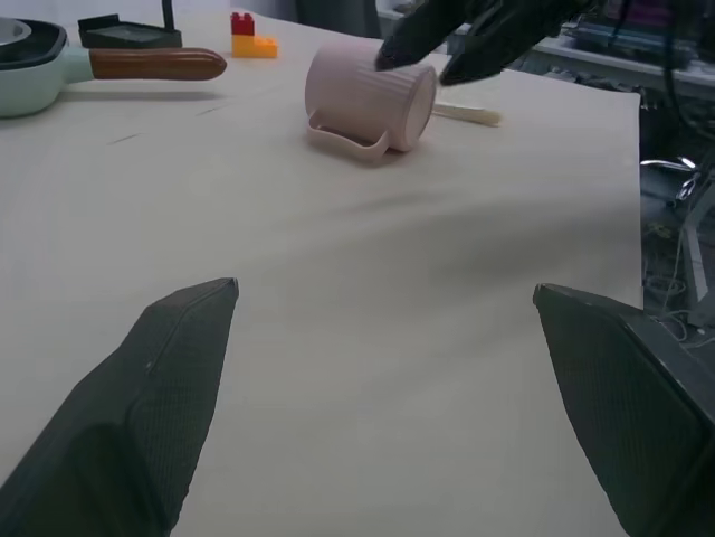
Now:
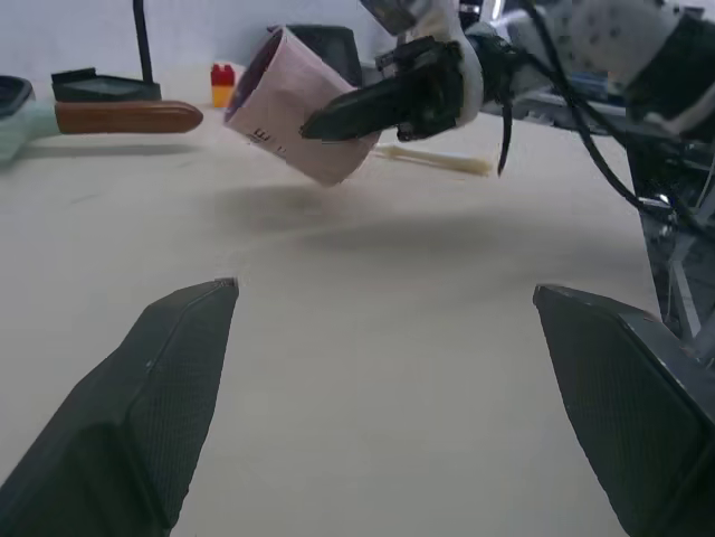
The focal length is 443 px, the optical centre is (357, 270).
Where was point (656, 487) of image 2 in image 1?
on the gripper
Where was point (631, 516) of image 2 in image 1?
on the gripper
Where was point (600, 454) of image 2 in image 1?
on the gripper
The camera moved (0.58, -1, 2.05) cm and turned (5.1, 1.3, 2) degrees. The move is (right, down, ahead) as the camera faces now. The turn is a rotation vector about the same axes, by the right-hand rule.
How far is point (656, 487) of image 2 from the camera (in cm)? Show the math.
Match in image 1: it moves with the camera, so can't triangulate
Estimated depth ~ 6.3 cm
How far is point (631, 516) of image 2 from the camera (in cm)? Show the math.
Match in image 1: it moves with the camera, so can't triangulate
Estimated depth ~ 6.8 cm
